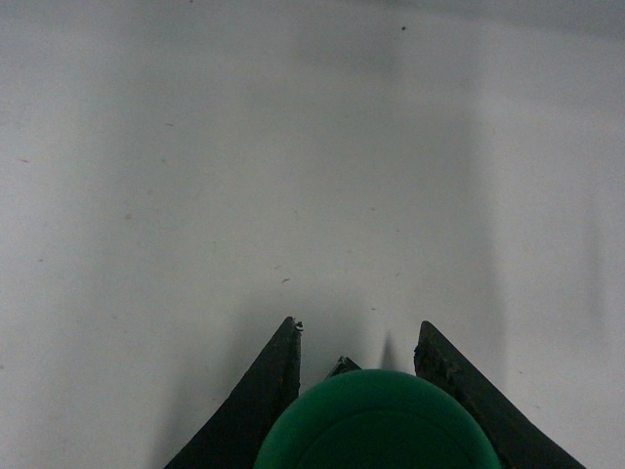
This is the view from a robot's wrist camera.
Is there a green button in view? Yes
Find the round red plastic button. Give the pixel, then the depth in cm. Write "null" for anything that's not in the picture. null
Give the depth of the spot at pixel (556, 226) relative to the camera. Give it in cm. Roughly 14.3 cm.
